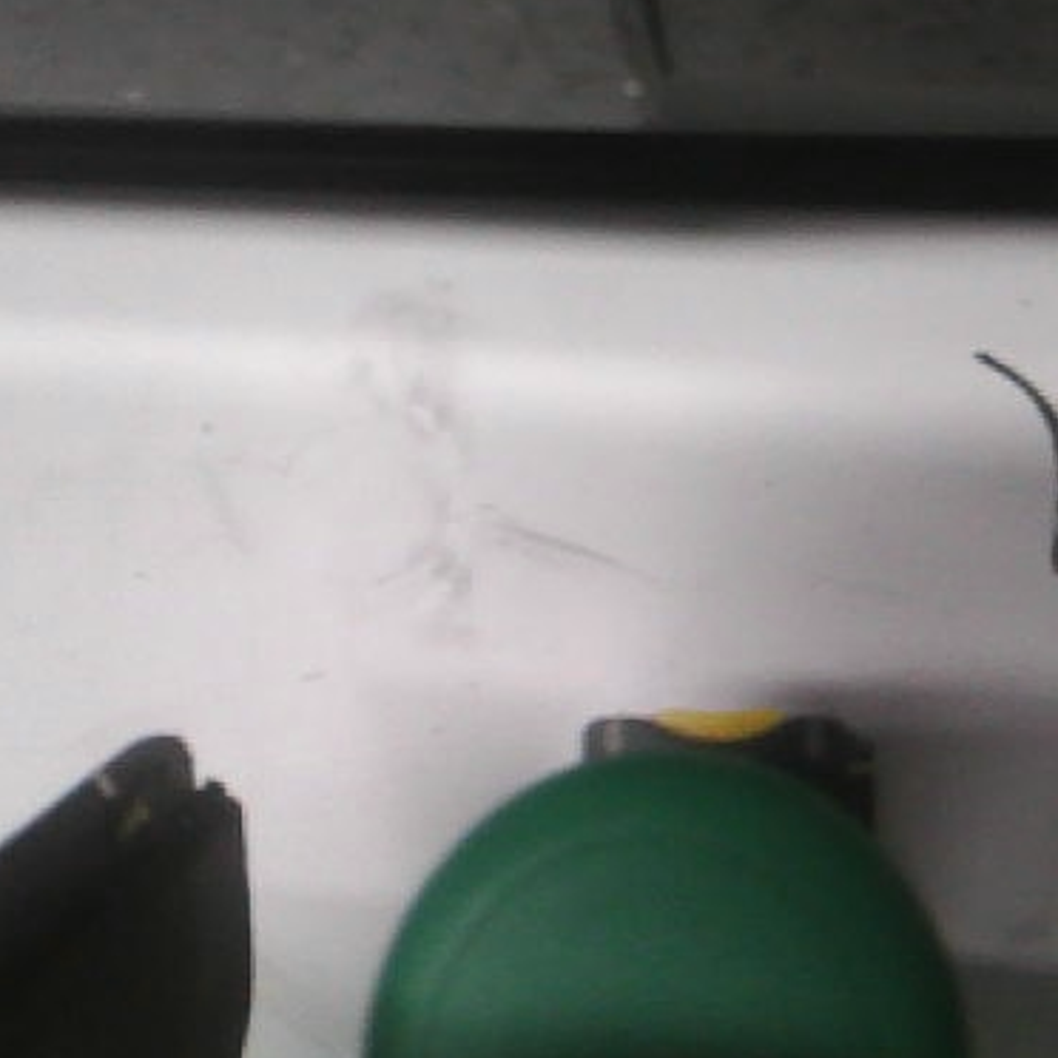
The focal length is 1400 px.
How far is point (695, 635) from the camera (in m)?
0.168
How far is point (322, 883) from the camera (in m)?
0.167
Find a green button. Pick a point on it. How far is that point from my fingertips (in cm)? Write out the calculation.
Where the fingertips would meet: pixel (678, 829), depth ≈ 11.7 cm
Green button: pixel (672, 962), depth ≈ 8.6 cm
Ahead = object depth − fingertip depth = 8.6 − 11.7 = -3.1 cm
Right of the fingertips ≈ -0.1 cm
Down from the fingertips ≈ 0.0 cm
Total distance = √(ahead² + right² + down²) = √((-3.1)² + (-0.1)² + 0.0²) = 3.1 cm
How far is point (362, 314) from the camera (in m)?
0.180
